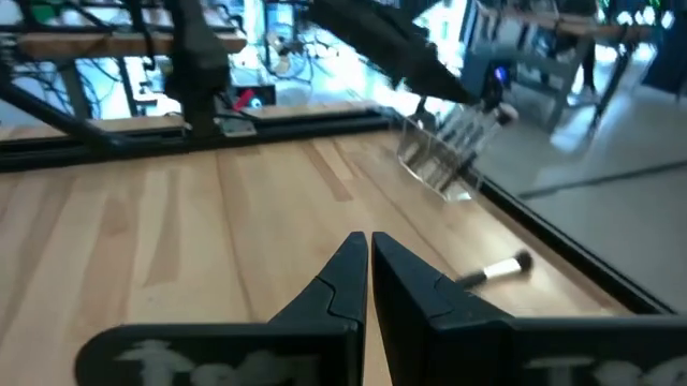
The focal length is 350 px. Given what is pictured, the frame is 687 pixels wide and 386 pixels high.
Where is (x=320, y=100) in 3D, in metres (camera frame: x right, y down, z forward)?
(-0.186, -0.793, 3.090)

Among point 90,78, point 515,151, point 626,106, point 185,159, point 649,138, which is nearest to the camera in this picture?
point 185,159

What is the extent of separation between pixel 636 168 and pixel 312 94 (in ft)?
8.42

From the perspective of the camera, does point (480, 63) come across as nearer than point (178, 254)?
No

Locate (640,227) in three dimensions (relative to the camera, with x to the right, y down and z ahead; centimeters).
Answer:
(160.4, 20.4, 185.3)

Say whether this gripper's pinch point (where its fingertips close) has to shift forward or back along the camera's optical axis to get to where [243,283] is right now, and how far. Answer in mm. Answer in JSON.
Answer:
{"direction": "forward", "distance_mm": 231}

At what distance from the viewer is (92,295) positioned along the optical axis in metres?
0.32

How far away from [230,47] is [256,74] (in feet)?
3.00

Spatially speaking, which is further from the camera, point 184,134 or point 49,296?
point 184,134

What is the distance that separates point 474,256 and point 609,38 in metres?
3.26

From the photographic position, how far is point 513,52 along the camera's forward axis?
312.3cm

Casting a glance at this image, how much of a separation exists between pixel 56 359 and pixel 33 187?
0.30 metres

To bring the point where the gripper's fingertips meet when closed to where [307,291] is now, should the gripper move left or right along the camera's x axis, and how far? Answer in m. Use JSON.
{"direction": "left", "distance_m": 0.017}

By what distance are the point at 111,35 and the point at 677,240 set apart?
274.8 cm

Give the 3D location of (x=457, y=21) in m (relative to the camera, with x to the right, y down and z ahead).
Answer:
(1.422, -2.055, 4.242)

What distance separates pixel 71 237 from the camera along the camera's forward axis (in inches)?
14.97

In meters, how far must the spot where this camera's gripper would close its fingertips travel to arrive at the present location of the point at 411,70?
0.27

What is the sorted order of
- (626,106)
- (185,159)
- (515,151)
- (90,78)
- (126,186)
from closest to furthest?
(126,186) < (185,159) < (90,78) < (515,151) < (626,106)

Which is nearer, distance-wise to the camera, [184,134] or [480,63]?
[184,134]

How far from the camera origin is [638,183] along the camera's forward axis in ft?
7.40

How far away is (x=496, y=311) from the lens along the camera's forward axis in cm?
6.2

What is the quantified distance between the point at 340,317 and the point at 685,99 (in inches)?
203.58

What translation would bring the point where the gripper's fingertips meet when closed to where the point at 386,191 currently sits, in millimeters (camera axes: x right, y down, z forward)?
(53, -17, 384)

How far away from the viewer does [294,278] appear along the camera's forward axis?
349 mm

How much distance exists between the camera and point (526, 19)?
9.961 feet

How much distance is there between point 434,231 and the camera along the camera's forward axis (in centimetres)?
42.4

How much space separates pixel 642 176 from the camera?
7.694 feet
